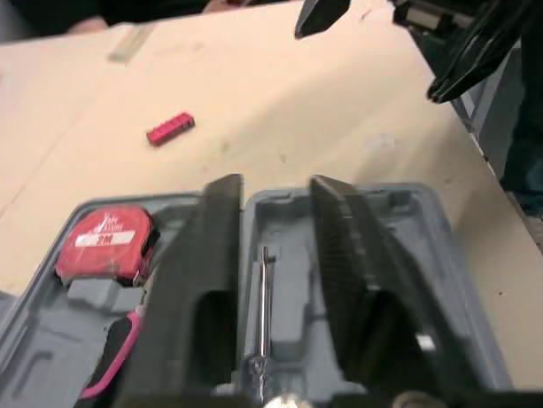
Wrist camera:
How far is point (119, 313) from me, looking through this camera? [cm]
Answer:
19.5 cm
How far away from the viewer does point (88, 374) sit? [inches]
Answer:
6.9 in
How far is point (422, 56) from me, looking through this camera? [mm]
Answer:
376 mm
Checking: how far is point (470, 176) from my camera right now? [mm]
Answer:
245 mm
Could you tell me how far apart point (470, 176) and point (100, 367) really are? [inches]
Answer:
10.1 in
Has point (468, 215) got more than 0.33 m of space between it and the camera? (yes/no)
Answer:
no
